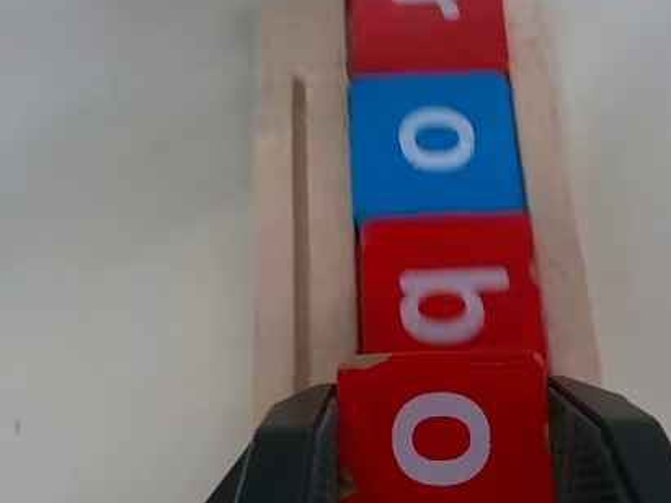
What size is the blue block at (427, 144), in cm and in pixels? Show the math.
Real size: about 3.0 cm
Edges: (351, 152), (515, 136)
Size in pixels = sqrt((515 - 351)^2 + (152 - 136)^2) = 165 px
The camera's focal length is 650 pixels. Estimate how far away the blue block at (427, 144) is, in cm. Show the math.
Depth = focal length * real size / size in pixels = 650 * 3.0 / 165 = 11.8 cm
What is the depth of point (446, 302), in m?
0.106
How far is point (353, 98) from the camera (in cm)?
11.9
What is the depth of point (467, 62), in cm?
12.0
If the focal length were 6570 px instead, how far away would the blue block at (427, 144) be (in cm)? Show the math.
Depth = focal length * real size / size in pixels = 6570 * 3.0 / 165 = 119.5 cm
